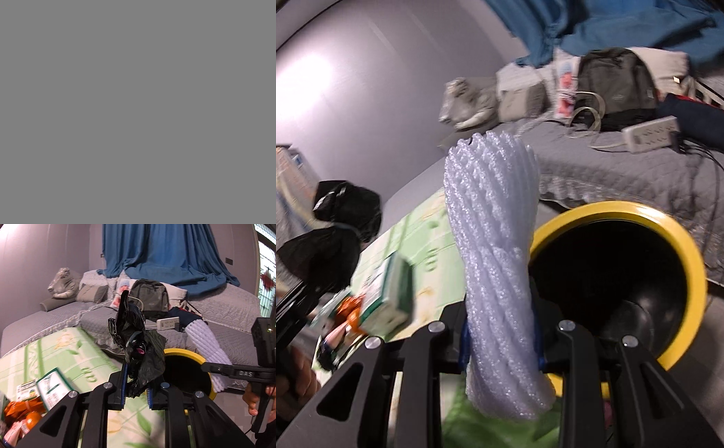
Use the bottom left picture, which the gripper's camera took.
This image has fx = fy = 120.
(1) Looking at this photo, is the grey quilted bed at column 232, row 340 or the blue curtain at column 162, row 244 farther from where the picture was taken?
Solution: blue curtain
(2) How far does the camera sit from the crumpled black plastic bag at column 136, row 343 in mm?
Solution: 100
(3) How much farther off is the white power strip at column 167, row 322 than the green patterned cloth at column 65, row 350 in mm?
Solution: 437
(4) Checking: how far is point column 129, row 287 from my camera right now in mm?
Solution: 1182
(5) Pick the nearer of point column 168, row 305 and point column 115, row 254.
Solution: point column 168, row 305
(6) How far is the backpack at column 150, row 296 from where the picture was taken in mm?
Solution: 1016
